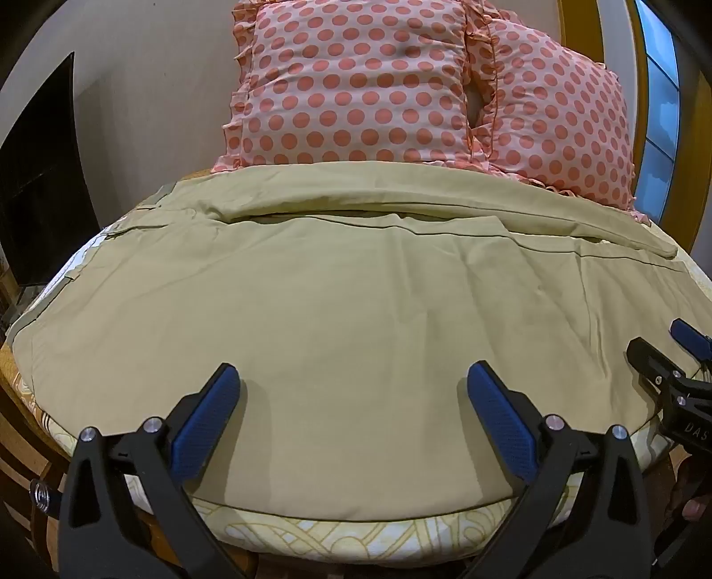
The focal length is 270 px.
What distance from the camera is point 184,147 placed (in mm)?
524

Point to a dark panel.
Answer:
[40, 187]

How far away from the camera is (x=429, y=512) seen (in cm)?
7.1

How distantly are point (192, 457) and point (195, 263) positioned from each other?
172 mm

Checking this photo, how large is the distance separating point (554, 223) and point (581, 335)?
166 mm

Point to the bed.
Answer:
[311,539]

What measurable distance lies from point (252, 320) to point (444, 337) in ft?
0.345

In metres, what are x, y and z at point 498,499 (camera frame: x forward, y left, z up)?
(0.071, -0.054, -0.078)

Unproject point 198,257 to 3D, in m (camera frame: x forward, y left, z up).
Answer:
(0.199, 0.129, 0.029)

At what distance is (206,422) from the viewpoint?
75mm

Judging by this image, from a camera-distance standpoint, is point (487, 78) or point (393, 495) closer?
point (393, 495)

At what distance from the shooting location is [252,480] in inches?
3.15

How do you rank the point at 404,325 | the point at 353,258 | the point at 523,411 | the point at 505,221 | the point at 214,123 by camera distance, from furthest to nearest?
the point at 214,123
the point at 505,221
the point at 353,258
the point at 404,325
the point at 523,411

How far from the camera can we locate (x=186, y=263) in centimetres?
19.4

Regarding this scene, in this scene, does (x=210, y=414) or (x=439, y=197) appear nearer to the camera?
(x=210, y=414)

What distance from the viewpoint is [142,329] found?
0.454ft

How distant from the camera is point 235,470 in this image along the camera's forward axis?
83 mm

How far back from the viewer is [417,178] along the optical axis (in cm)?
31.1

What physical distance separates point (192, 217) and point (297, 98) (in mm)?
288
